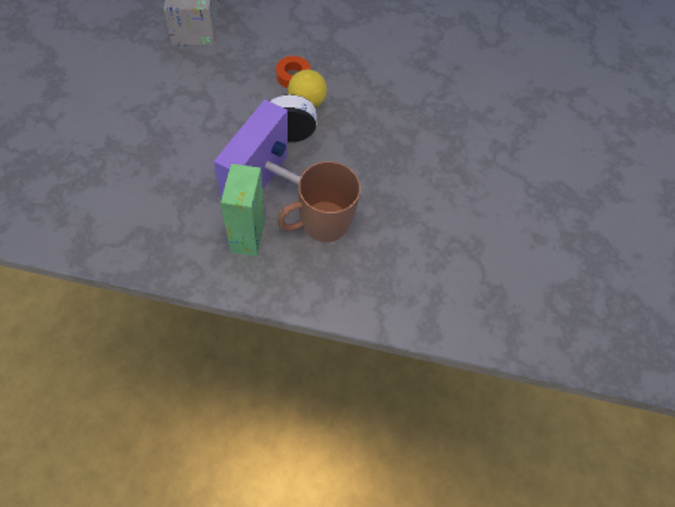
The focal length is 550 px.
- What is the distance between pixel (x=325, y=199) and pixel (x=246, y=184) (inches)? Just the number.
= 7.2
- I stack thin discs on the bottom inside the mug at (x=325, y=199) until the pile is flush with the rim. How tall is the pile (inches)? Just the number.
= 3.7
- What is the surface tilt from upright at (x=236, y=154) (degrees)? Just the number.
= 90
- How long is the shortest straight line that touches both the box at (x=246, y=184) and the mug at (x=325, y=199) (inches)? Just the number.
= 1.0
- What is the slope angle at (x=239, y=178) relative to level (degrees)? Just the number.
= 0
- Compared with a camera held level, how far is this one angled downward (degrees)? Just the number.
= 63
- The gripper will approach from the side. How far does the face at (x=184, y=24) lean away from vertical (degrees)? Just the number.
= 0
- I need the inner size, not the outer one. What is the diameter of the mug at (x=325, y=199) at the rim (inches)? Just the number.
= 3.2
